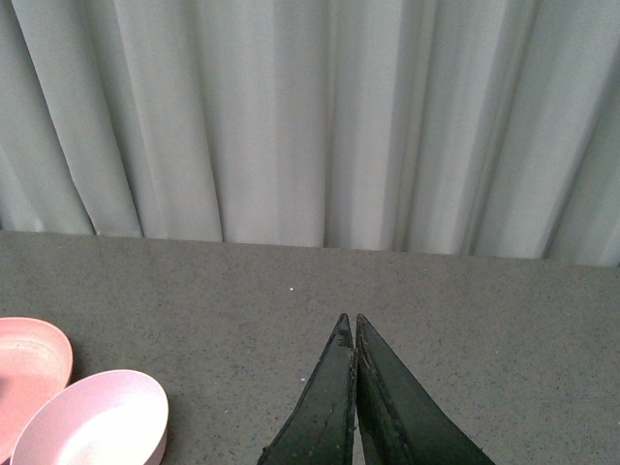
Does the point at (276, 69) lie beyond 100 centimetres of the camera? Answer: No.
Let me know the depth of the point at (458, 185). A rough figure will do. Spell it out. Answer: Sixty centimetres.
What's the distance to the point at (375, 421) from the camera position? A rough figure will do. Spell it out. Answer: Seven centimetres.
